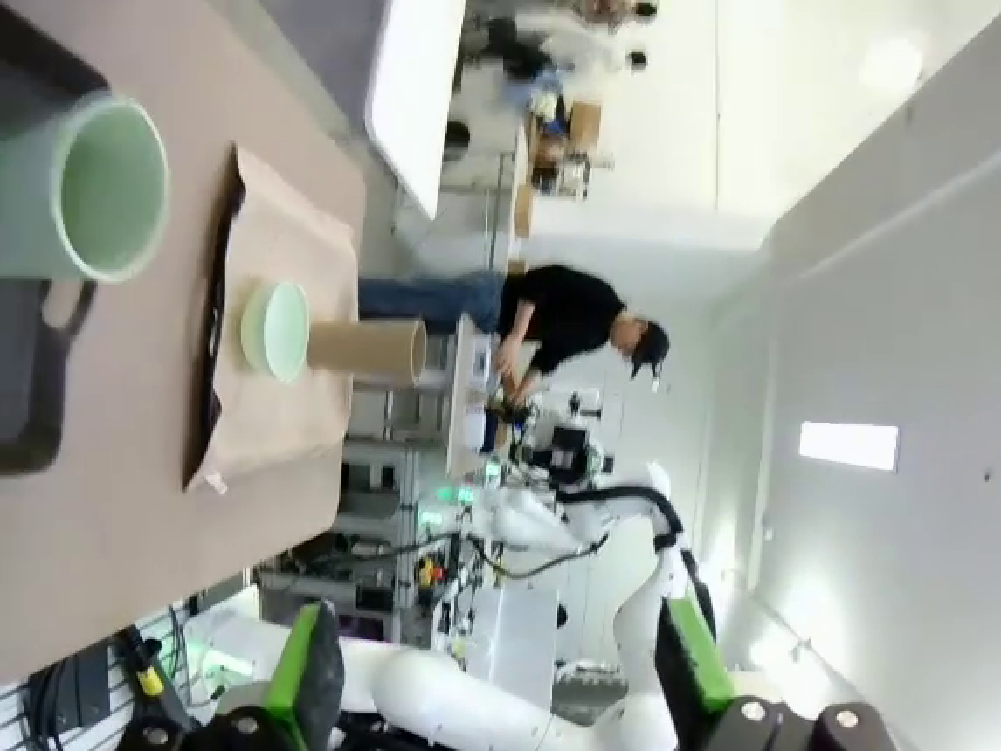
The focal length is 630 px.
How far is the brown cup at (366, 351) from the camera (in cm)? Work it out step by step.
Real span: about 7.4 cm
Edge pixels: (366, 322), (366, 376)
Span in pixels = 376 - 322 = 54 px
Distance = focal length * real span / span in pixels = 630 * 7.4 / 54 = 86.3 cm
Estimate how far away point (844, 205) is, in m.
2.859
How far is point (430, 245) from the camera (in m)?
4.071
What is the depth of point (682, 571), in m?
1.063
